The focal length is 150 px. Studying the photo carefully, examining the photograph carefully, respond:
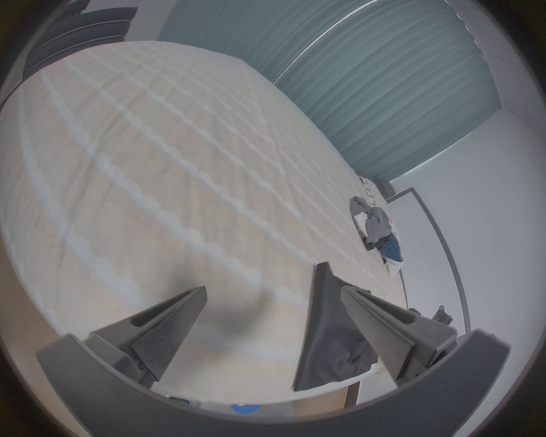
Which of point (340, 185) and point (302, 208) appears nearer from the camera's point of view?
point (302, 208)

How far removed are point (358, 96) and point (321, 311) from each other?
65.61 inches

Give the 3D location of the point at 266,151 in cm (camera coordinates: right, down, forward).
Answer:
(-1.2, -15.4, 32.0)

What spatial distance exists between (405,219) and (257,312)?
1590 millimetres

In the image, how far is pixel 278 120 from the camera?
0.481m

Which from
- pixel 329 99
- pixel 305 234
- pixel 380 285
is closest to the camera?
pixel 305 234

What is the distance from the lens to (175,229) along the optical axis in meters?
0.136

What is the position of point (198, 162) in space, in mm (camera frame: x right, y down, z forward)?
(-105, -80, 188)

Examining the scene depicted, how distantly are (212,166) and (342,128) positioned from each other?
1565mm

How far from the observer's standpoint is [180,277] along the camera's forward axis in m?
0.119

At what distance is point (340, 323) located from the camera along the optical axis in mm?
212

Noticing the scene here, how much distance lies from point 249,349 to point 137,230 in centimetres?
16.4

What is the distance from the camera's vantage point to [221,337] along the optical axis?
11.4 cm

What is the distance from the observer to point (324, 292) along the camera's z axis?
22.0cm

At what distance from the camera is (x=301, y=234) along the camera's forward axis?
274 mm

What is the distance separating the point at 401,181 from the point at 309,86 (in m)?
1.451

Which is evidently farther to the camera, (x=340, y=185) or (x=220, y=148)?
(x=340, y=185)

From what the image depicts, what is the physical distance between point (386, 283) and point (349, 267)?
1.494 feet

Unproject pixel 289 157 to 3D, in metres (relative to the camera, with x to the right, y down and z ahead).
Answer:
(0.046, -0.167, 0.383)

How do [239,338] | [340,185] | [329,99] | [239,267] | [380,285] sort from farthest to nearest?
[329,99] > [340,185] > [380,285] > [239,267] > [239,338]

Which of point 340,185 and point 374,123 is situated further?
point 374,123

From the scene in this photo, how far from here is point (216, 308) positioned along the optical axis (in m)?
0.127

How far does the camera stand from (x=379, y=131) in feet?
3.800
